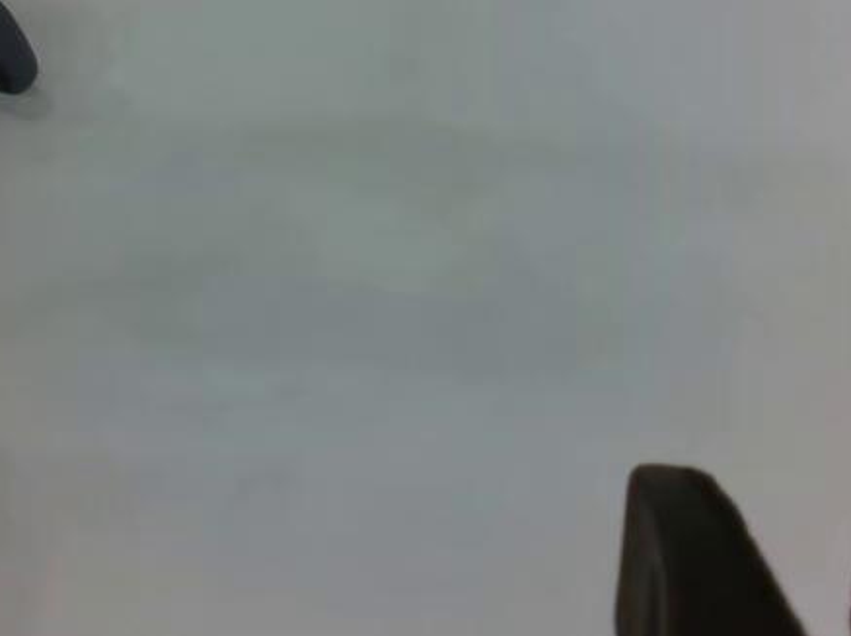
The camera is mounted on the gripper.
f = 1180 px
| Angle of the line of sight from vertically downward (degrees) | 25 |
